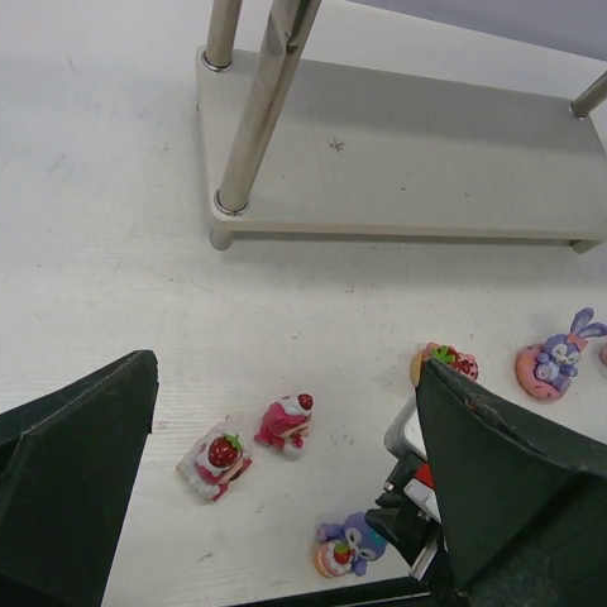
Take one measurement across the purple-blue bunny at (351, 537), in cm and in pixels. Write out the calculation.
True size ≈ 4.1 cm
Edges: (337, 524), (375, 559)
Size in pixels = √((375 − 337)² + (559 − 524)²) = 52 px
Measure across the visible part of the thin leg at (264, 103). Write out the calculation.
True size ≈ 2.2 cm
Edges: (248, 97), (281, 109)
Size in pixels = √((281 − 248)² + (109 − 97)²) = 35 px
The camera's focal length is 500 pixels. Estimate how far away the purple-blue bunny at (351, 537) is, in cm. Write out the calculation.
Depth = focal length × true size / size in pixels = 500 × 4.1 / 52 = 39.4 cm
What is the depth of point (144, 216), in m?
0.47
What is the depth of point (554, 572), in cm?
6.9
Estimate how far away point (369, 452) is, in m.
0.45
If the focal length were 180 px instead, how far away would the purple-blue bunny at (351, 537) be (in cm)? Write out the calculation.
Depth = focal length × true size / size in pixels = 180 × 4.1 / 52 = 14.2 cm
